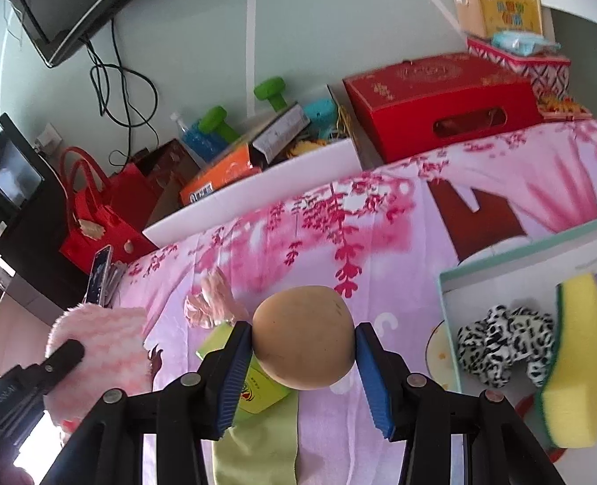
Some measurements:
Find the depth of the point at (316,294). (Unit: millimetres) -> 120 mm
Who's farther from the camera here, the point at (360,259) or the point at (96,187)? -> The point at (96,187)
Please verify whether the lens is less than 300 mm from the point at (224,451). True or false? -> True
I'd like to know the distance between the point at (224,451) and the point at (316,294). (Unit: millimetres) -> 174 mm
How far from the camera would you say the point at (388,322) is in millimetres? -> 211 mm
Figure out whether the point at (378,35) or the point at (470,282) is nearer the camera. -> The point at (470,282)
